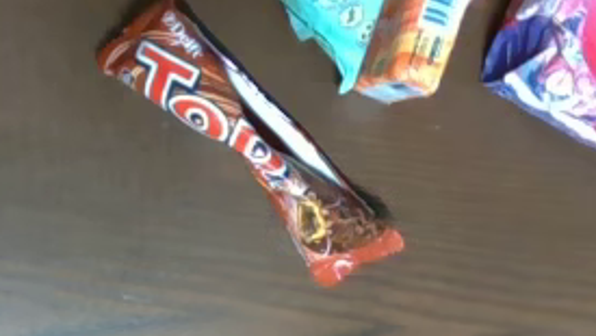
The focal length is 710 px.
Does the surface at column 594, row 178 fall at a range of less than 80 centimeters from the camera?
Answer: yep
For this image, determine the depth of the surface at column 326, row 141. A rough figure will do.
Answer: 0.39 meters
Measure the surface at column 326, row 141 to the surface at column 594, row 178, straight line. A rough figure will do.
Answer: 0.17 meters
